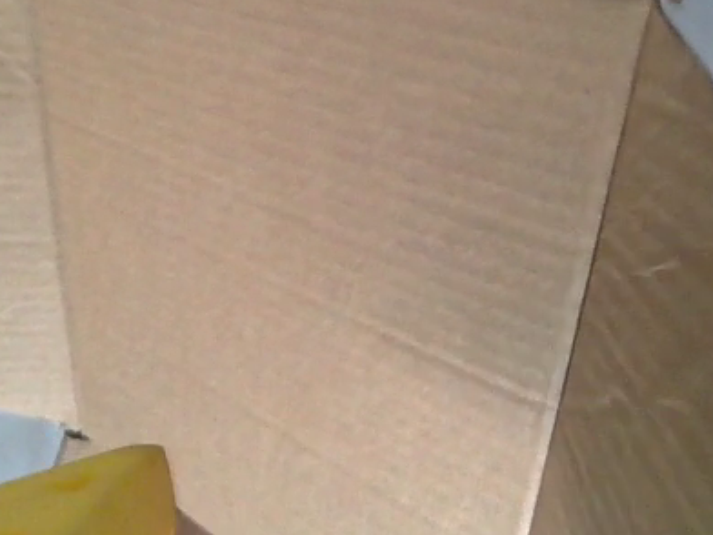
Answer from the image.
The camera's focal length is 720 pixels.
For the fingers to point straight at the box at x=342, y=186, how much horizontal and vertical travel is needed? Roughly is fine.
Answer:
0.01m to the left; 0.02m up.
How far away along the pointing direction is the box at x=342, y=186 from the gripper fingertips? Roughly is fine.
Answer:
Roughly 0.04m.
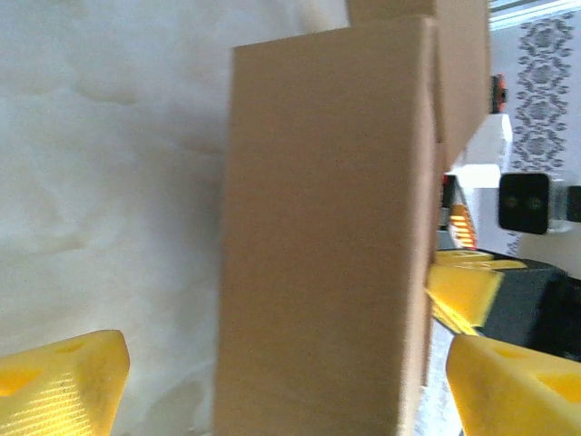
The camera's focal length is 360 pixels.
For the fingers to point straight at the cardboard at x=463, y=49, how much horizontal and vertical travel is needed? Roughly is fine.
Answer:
0.12m to the right; 0.07m up.
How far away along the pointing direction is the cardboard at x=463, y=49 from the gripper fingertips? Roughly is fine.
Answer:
Roughly 0.19m.
